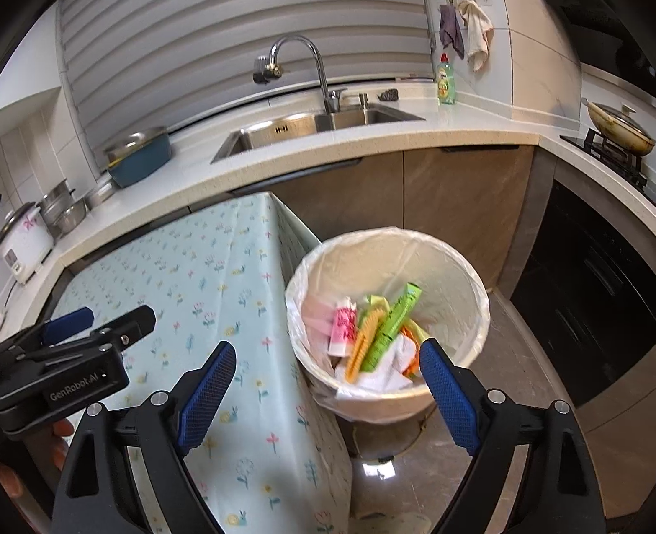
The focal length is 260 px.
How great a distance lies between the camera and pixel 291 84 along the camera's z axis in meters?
0.868

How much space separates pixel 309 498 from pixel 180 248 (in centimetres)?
43.1

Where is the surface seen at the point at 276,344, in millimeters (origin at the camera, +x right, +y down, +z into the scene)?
(-51, 76, 244)

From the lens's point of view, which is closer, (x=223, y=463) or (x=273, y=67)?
(x=223, y=463)

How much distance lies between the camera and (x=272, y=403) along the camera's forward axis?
0.198 m

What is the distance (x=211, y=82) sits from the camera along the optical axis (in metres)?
0.771

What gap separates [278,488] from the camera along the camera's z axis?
14.2 cm

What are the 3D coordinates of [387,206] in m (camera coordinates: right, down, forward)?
(0.151, -0.152, 0.633)

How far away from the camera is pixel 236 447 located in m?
0.169

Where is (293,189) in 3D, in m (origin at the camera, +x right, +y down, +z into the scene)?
(-0.076, -0.171, 0.551)

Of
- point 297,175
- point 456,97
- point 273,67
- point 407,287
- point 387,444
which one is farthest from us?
point 456,97

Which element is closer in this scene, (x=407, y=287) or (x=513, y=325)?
(x=407, y=287)

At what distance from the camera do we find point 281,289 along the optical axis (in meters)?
0.310

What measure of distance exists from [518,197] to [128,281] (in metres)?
1.108

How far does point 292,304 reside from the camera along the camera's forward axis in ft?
0.963

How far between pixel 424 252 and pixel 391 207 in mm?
302

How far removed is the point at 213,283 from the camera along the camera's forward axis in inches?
12.89

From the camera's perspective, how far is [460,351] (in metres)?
0.277

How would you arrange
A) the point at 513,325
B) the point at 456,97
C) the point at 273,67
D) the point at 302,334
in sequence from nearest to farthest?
the point at 302,334 < the point at 273,67 < the point at 456,97 < the point at 513,325

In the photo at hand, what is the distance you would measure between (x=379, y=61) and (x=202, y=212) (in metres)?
0.973

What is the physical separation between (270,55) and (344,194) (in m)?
0.497

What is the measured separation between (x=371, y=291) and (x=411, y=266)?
3.38 inches

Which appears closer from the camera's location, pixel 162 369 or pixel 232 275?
pixel 162 369
